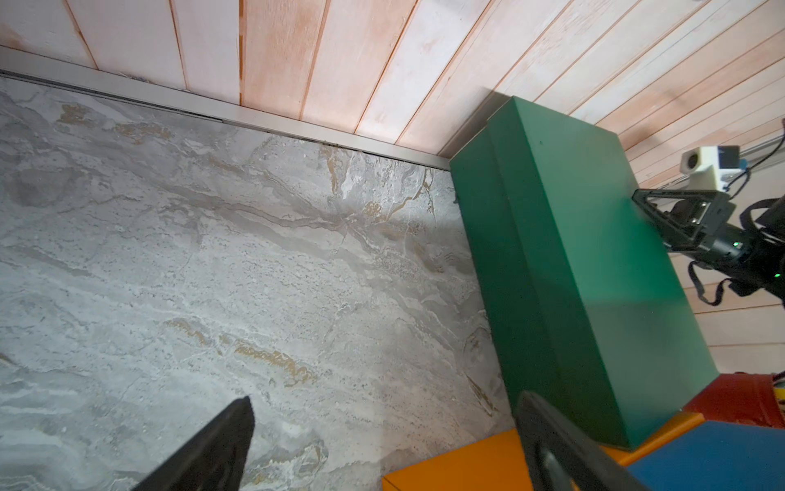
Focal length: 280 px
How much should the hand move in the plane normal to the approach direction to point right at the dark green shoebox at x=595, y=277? right by 0.208 m / down by 0.057 m
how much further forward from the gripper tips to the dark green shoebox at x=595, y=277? 0.170 m
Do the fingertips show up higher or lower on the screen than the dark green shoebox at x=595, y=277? lower
